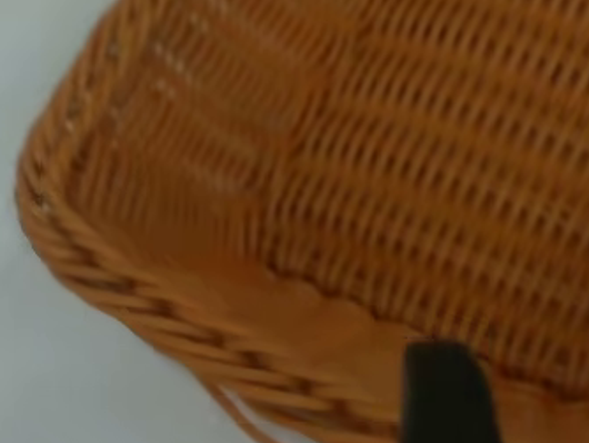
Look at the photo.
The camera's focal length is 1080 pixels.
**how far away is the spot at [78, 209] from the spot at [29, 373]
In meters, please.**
0.104m

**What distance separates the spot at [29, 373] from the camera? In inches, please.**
14.7in

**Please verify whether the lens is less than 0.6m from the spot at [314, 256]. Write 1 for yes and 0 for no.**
1

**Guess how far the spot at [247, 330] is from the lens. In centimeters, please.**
26.1cm

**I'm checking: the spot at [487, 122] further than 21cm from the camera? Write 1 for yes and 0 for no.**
1

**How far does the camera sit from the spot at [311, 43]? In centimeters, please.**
36.3cm

